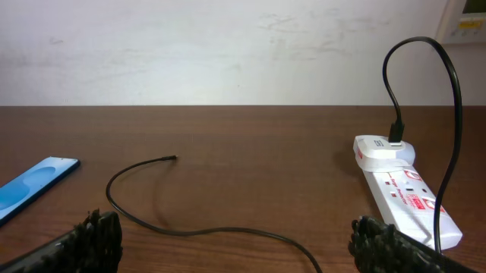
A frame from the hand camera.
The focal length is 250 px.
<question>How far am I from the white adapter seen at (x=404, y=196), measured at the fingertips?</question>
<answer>About 28.8 cm</answer>
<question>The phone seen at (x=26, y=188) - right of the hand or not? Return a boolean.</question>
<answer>False</answer>
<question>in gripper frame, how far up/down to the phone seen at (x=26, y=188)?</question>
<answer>16.0 cm down</answer>
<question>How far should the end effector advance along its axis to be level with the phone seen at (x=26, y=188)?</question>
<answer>About 23.5 cm</answer>
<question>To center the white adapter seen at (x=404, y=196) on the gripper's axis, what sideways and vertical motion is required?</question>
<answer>19.9 cm to the right and 12.1 cm down</answer>
